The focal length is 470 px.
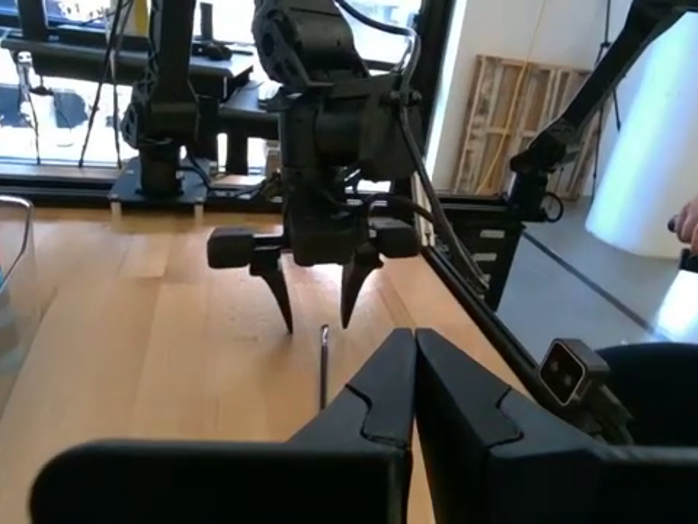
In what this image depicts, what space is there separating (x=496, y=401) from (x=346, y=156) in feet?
1.04

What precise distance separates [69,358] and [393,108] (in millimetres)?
327

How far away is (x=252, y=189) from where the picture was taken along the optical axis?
2.405 feet

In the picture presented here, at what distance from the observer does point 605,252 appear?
3.16 meters

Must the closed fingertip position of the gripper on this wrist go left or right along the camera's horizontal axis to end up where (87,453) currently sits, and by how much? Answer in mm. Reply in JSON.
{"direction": "left", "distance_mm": 34}

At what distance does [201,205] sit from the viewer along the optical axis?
2.201 feet

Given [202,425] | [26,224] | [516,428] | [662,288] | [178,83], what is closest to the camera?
[516,428]

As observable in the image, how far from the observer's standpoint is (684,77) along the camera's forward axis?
113.01 inches

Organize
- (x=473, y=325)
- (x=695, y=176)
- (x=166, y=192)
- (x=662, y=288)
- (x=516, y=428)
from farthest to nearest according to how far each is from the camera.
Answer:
(x=695, y=176)
(x=662, y=288)
(x=166, y=192)
(x=473, y=325)
(x=516, y=428)

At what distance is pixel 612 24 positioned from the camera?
3356 millimetres

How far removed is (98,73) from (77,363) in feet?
2.80

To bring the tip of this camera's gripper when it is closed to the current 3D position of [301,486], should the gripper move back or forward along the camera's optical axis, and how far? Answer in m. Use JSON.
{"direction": "back", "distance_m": 0.073}

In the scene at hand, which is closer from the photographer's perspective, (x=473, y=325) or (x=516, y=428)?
(x=516, y=428)

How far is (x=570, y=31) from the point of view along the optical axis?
10.933 feet

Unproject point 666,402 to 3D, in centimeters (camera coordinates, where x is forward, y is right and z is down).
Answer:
(65.1, 45.6, 20.1)

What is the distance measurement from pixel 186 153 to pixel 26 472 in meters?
0.48

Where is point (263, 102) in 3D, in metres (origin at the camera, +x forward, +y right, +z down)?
(1.125, -0.201, -0.377)

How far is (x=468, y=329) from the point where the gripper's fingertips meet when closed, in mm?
412

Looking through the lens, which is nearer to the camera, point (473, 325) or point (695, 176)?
point (473, 325)

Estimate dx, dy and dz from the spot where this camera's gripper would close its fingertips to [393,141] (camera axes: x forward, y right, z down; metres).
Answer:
(0.238, 0.019, -0.109)

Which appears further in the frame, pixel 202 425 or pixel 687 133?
pixel 687 133

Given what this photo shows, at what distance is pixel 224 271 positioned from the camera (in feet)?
1.80

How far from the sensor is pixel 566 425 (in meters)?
0.06

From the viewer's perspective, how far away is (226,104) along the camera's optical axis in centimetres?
109.0

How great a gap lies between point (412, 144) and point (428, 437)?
286mm

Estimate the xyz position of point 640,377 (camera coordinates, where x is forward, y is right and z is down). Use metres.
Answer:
(0.689, 0.441, 0.175)

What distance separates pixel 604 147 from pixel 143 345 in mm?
3944
